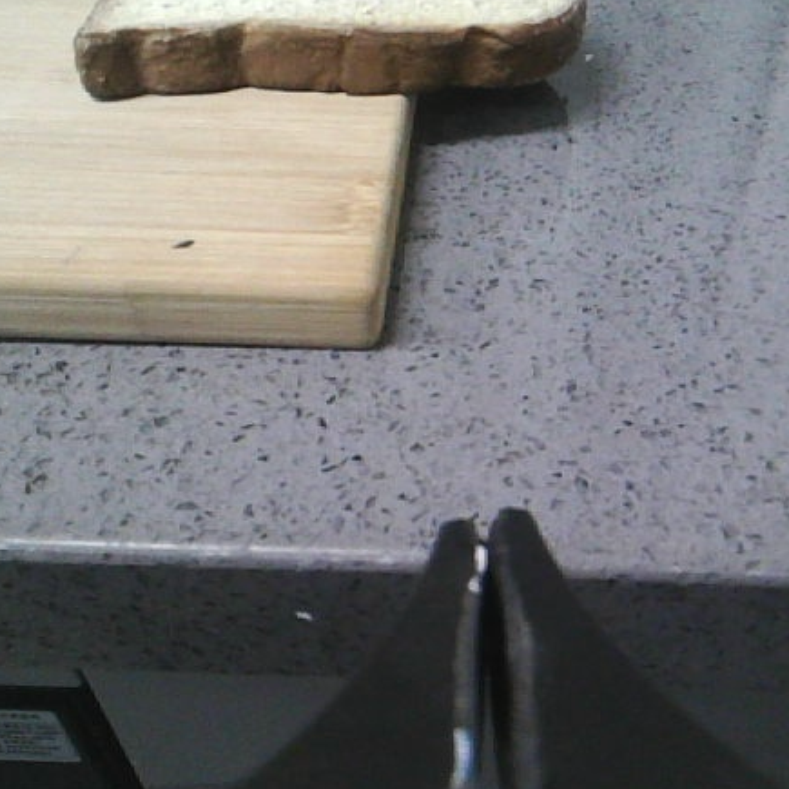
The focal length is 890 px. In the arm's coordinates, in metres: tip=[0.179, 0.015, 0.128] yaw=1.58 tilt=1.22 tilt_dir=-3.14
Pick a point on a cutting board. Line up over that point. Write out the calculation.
Cutting board: at (138, 160)
Going straight down, the gripper lands at: (501, 689)
Offset right in the image ≈ -0.084 m
Offset up in the image ≈ 0.124 m
Image right, in the arm's axes = (cos(yaw), sin(yaw)) = (cos(1.58), sin(1.58)) = (-0.009, 1.000)
Image up, in the arm's axes = (-sin(yaw), cos(yaw)) = (-1.000, -0.009)
Move = offset right * image right + offset up * image up = -0.084 * (-0.009, 1.000) + 0.124 * (-1.000, -0.009) = (-0.123, -0.085) m
Goal = tip + move = (0.179, 0.015) + (-0.123, -0.085) = (0.056, -0.070) m
Distance to move = sqrt((-0.123)^2 + (-0.085)^2) = 0.150 m
Lined up before moving (within 0.02 m)? 0.150 >= 0.02, so no
